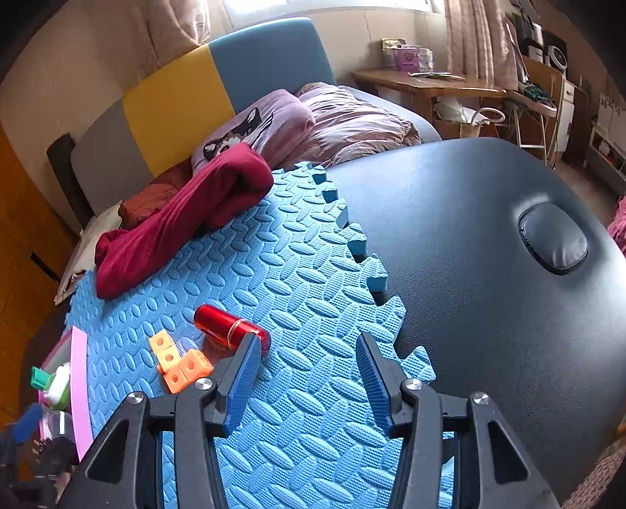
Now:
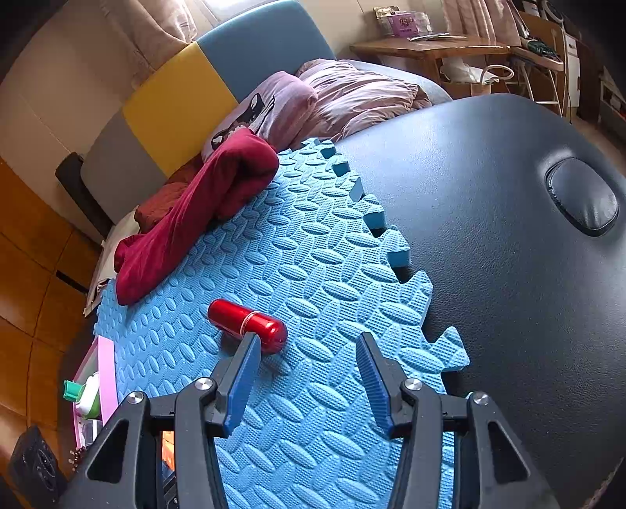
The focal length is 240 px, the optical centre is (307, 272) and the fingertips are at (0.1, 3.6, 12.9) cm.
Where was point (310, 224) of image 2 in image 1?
[297, 244]
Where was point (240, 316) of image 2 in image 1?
[227, 322]
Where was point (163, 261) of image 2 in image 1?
[148, 260]
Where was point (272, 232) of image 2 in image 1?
[260, 247]
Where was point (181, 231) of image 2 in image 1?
[171, 234]
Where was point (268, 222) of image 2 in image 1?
[256, 238]
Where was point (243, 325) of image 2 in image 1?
[230, 331]
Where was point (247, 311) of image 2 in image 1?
[234, 318]
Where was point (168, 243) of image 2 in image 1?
[156, 244]
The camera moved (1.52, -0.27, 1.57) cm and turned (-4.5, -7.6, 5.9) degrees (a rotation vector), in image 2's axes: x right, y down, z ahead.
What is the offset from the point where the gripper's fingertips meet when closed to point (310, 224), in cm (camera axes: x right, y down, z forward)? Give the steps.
Same point in image 1: (297, 244)
Lens distortion: small
Corrected for the turn = (297, 244) rotated by (4.5, 7.6, -5.9) degrees = (325, 224)
Shift in x = 325 - 310 = 15 px
Pixels from centre = 325 - 307 = 18 px
Depth = (focal length * move right - pixels from centre * move ahead) / shift = (240 * 1.52 - 18 * 1.57) / 15 = (364.8 - 28.26) / 15 = 336.54 / 15 = 22.4 cm
Right of the camera = (x - centre x) * depth / focal length = (310 - 307) * 22.4 / 240 = 0.3 cm
Down from the camera = (y - centre y) * depth / focal length = (224 - 272) * 22.4 / 240 = -4.5 cm
Offset = (right, down, depth) - fingertips = (0.3, -4.5, 22.4) - (0.1, 3.6, 12.9) = (0.2, -8.1, 9.5) cm
Between the fingers? no
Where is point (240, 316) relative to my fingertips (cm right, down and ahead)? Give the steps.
Same point in image 1: (227, 322)
Lens distortion: small
Corrected for the turn = (227, 322) rotated by (4.5, 7.6, -5.9) degrees = (266, 307)
Shift in x = 266 - 240 = 26 px
Pixels from centre = 266 - 307 = -41 px
Depth = (focal length * move right - pixels from centre * move ahead) / shift = (240 * 1.52 - (-41) * 1.57) / 26 = (364.8 - (-64.37)) / 26 = 429.17 / 26 = 16.5 cm
Right of the camera ≈ -4.8 cm
Down from the camera ≈ 3.1 cm
Offset = (right, down, depth) - fingertips = (-4.8, 3.1, 16.5) - (0.1, 3.6, 12.9) = (-4.9, -0.5, 3.6) cm
Between the fingers? no
